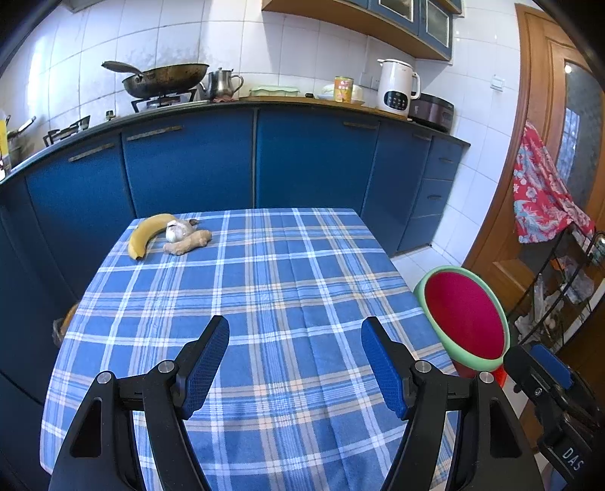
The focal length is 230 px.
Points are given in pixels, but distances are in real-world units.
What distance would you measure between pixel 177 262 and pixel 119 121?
43.7 cm

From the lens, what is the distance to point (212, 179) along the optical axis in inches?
24.43

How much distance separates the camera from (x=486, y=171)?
95.2 cm

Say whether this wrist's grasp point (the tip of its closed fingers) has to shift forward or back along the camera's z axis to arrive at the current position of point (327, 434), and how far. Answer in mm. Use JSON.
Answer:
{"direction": "forward", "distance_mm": 49}

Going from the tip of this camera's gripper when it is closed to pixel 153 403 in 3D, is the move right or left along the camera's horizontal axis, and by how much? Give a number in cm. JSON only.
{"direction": "left", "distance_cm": 4.5}

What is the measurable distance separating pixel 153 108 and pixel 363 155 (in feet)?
2.589

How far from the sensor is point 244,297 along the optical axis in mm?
318

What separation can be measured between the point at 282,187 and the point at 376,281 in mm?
494

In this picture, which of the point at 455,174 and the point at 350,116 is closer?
the point at 350,116

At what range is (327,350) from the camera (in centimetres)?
26.0

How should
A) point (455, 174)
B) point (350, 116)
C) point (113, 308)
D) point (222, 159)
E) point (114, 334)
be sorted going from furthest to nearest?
point (455, 174), point (350, 116), point (222, 159), point (113, 308), point (114, 334)

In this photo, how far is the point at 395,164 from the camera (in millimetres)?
885

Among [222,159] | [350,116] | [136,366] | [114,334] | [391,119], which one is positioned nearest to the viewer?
[136,366]

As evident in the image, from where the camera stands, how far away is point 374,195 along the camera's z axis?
3.099ft

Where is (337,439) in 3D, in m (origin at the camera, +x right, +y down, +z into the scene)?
(0.039, 0.178, 0.175)

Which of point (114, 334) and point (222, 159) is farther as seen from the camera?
point (222, 159)

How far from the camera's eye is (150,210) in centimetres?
58.0

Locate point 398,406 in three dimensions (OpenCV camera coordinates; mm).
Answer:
(35, 52, 64)

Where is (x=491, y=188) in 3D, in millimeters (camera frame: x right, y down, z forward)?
(1121, -403, 954)

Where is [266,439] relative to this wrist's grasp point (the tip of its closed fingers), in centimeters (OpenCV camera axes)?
(-2.9, 13.9, 4.1)

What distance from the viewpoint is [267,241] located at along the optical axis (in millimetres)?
422

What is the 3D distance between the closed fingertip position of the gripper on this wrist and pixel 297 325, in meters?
0.165

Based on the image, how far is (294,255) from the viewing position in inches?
15.70

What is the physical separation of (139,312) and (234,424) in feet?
0.674

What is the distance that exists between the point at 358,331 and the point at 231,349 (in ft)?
0.524

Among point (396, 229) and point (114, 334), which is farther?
point (396, 229)

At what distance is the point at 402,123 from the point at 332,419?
3.253ft
